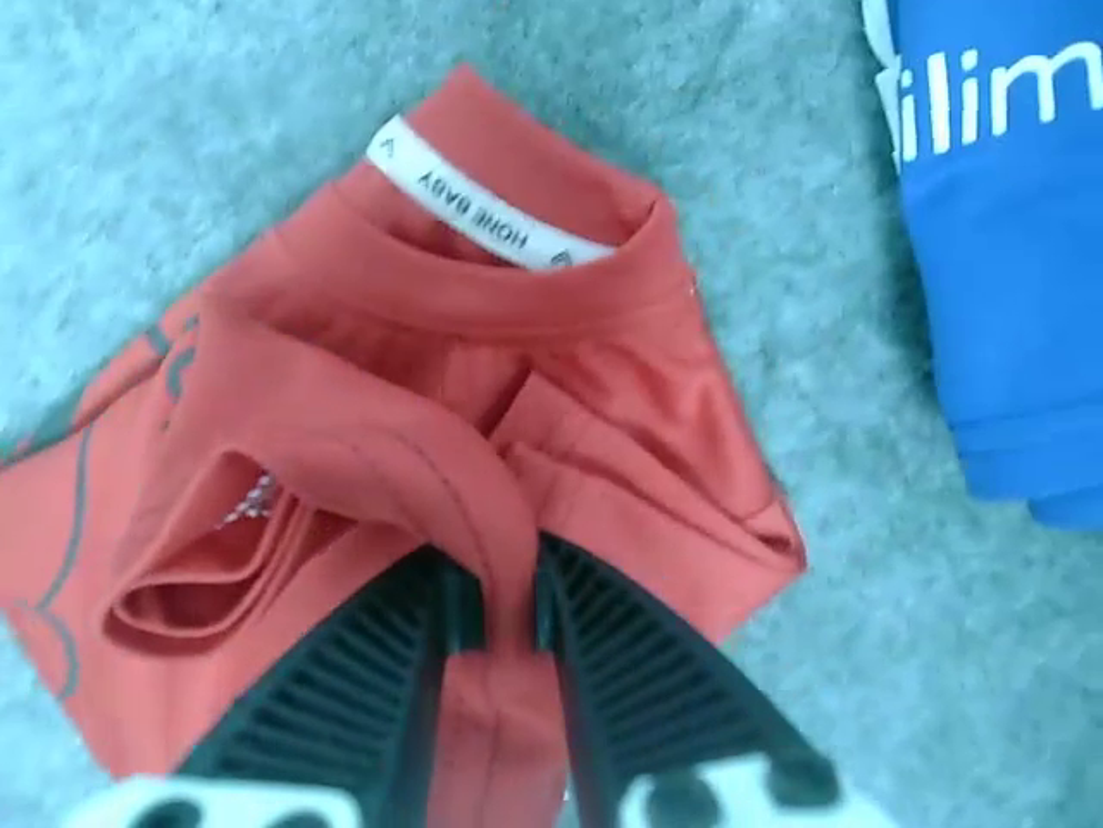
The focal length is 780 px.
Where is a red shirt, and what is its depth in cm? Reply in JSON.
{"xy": [588, 363], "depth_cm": 16.7}
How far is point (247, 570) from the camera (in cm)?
13.8
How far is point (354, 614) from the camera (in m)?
0.106
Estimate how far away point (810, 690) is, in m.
0.200
